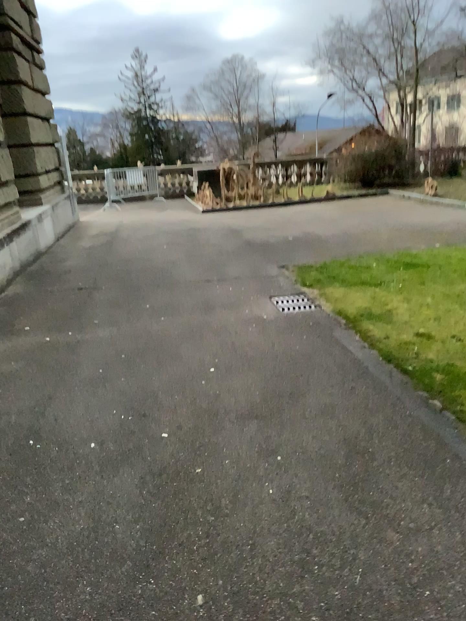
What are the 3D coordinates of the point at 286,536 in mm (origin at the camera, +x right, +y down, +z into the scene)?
(213, 911, 2023)

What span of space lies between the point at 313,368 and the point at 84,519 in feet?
6.00

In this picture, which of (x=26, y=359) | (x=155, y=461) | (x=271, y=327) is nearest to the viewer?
(x=155, y=461)

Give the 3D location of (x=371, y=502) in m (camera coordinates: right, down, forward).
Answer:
(0.59, 0.84, 2.18)

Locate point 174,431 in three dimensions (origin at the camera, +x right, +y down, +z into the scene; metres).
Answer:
(-0.31, 0.70, 2.81)

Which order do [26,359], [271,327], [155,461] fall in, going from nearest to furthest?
1. [155,461]
2. [26,359]
3. [271,327]

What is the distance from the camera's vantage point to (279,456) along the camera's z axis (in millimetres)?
2543

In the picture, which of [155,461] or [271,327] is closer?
[155,461]

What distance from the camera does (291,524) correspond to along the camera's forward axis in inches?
82.0

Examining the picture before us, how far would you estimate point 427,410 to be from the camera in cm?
287

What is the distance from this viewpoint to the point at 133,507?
7.31 feet

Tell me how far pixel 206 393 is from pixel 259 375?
0.41 metres

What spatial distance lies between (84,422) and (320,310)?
242cm

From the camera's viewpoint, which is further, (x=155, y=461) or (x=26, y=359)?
(x=26, y=359)

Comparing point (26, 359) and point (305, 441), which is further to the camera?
point (26, 359)

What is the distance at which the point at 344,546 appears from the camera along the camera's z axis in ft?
6.43

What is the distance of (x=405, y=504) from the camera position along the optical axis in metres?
2.16

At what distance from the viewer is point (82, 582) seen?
6.10 ft

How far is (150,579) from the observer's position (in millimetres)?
1858

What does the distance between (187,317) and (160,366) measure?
1.02m

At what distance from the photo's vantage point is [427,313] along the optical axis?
4242mm

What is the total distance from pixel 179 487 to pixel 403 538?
0.97 meters

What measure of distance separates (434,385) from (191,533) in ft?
5.80
